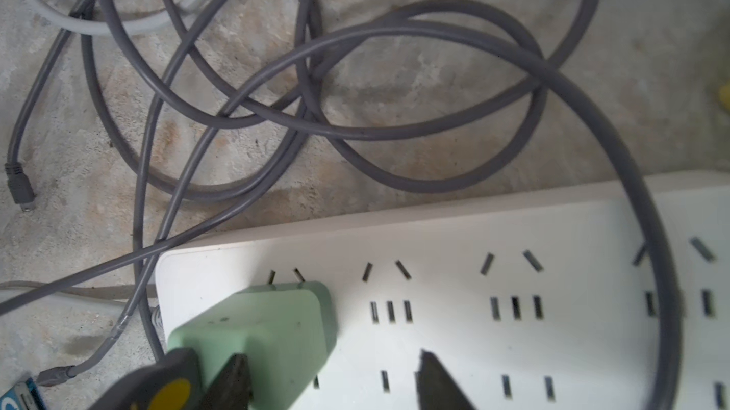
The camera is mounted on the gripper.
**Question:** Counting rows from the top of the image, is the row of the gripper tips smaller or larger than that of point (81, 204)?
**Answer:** Larger

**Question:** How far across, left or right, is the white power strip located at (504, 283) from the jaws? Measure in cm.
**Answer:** Right by 5.8 centimetres

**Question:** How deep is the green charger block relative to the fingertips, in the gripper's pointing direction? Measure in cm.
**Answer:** 1.0 centimetres

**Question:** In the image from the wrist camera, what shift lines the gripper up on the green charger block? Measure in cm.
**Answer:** Left by 1.7 centimetres; up by 0.5 centimetres

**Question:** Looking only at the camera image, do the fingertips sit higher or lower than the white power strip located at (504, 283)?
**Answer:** Lower

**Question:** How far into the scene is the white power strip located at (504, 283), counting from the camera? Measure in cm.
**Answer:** 11.5 centimetres

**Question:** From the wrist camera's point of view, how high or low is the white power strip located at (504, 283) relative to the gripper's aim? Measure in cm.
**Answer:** Up by 0.6 centimetres

